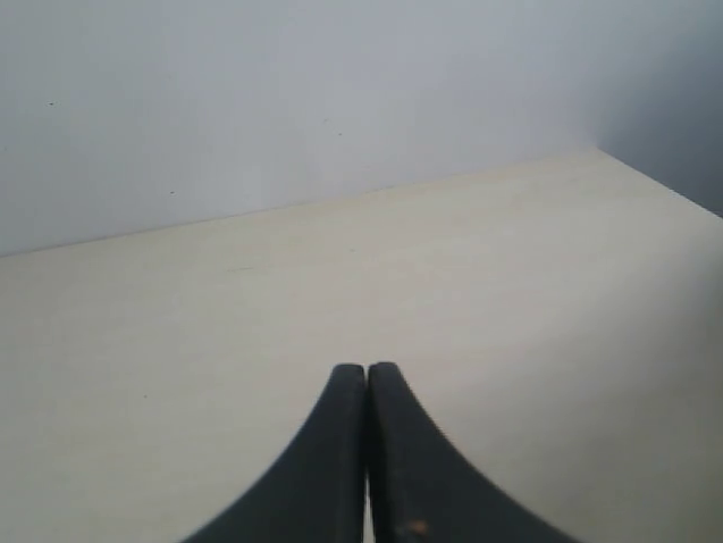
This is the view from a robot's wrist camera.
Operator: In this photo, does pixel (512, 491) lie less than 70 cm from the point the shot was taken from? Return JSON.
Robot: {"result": true}
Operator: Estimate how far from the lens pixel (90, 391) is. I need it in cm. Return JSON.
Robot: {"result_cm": 44}
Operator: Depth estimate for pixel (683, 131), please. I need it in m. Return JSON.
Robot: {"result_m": 0.73}
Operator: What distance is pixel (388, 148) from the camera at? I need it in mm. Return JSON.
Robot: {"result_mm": 680}
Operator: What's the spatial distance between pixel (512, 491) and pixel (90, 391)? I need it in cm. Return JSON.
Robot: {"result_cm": 32}
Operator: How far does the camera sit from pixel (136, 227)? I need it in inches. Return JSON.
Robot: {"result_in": 27}
